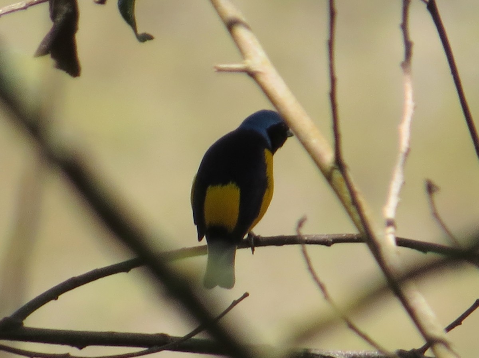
- the bird at (x=235, y=190) real width: 0.049 m
- the bird at (x=235, y=190) major axis length: 0.116 m
- viewer distance to the bird at (x=235, y=190): 0.574 m
